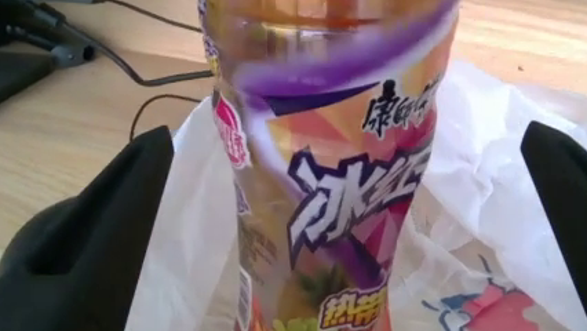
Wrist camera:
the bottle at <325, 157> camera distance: 103 mm.
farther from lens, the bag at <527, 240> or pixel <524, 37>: Pixel <524, 37>.
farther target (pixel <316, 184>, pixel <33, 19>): Pixel <33, 19>.
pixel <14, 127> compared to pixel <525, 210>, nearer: Pixel <525, 210>.
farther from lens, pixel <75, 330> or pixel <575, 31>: Pixel <575, 31>.
